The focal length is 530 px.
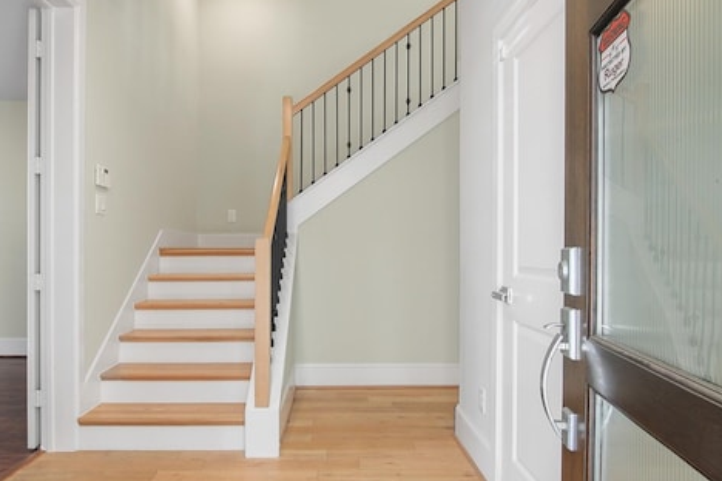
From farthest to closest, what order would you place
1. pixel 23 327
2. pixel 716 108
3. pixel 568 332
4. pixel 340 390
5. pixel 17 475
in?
pixel 23 327 > pixel 340 390 > pixel 17 475 > pixel 568 332 > pixel 716 108

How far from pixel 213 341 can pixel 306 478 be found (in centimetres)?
114

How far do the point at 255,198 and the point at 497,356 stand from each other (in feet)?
12.2

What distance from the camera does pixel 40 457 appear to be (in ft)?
8.67

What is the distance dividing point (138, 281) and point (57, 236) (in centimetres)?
98

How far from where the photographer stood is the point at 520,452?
210 centimetres

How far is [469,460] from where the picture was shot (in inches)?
106

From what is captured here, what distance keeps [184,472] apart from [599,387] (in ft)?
7.05

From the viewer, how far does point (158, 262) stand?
4.07 meters

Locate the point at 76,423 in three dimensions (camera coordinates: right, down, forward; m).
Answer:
(-1.51, 0.97, 2.72)

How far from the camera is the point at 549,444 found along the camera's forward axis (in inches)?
71.1

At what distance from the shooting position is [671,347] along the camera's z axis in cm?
84

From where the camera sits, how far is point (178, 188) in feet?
15.5

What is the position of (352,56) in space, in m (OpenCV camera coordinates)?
(-0.10, -1.89, 5.47)

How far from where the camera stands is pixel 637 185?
0.94 m

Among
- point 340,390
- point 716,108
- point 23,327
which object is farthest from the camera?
point 23,327

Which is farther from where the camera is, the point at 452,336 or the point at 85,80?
the point at 452,336

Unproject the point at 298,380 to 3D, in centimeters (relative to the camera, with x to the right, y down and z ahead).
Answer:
(-48, 107, 403)

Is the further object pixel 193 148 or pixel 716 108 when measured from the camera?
pixel 193 148

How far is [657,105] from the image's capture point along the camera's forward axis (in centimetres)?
89

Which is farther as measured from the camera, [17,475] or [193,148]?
[193,148]

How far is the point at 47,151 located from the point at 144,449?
1650 millimetres

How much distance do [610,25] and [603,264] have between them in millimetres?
429
